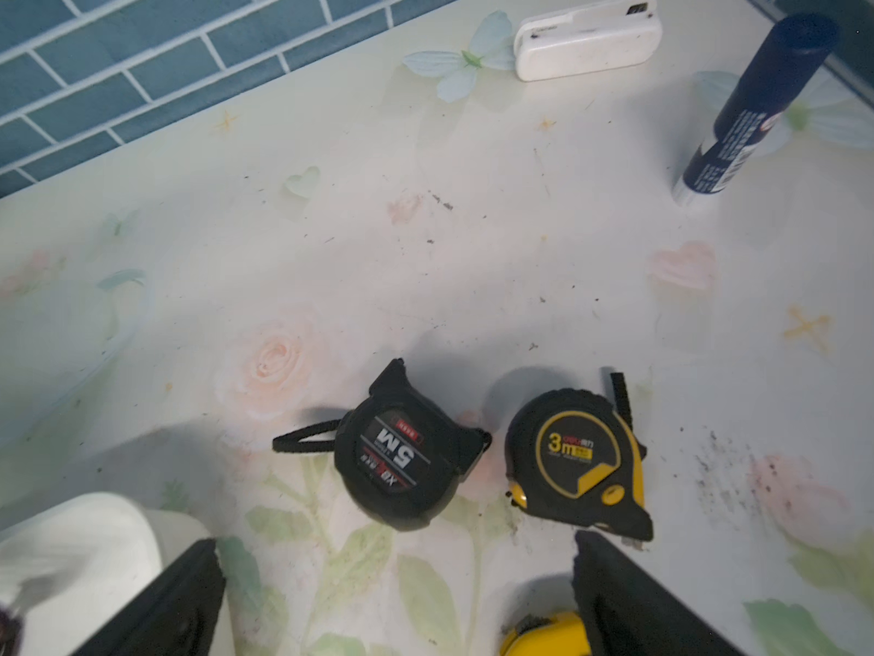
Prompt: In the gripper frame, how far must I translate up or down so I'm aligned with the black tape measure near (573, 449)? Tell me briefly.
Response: It's 4 centimeters down.

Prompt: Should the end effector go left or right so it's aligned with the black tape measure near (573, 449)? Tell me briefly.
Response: Looks like right.

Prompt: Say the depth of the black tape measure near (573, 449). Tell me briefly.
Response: Roughly 18 centimeters.

